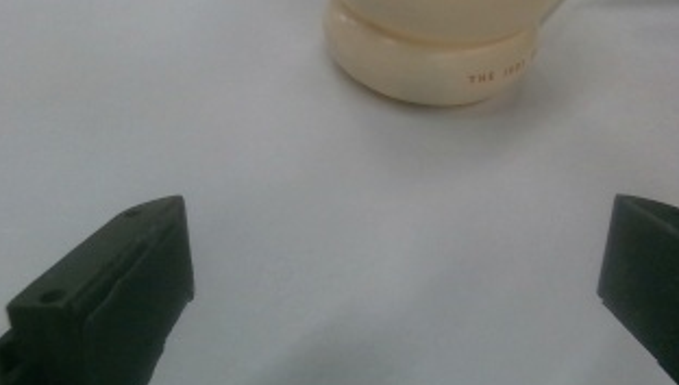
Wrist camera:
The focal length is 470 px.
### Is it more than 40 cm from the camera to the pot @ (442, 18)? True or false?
false

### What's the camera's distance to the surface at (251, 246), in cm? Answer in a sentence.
In camera coordinates, the surface at (251, 246) has a depth of 16.5 cm.

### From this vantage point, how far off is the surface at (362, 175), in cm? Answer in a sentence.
Along the camera's viewing axis, the surface at (362, 175) is 18.8 cm out.

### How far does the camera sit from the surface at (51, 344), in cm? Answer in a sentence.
The surface at (51, 344) sits 6.1 cm from the camera.

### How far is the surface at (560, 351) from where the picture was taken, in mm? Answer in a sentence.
The distance between the lens and the surface at (560, 351) is 144 mm.

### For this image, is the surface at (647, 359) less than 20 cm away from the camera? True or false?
true

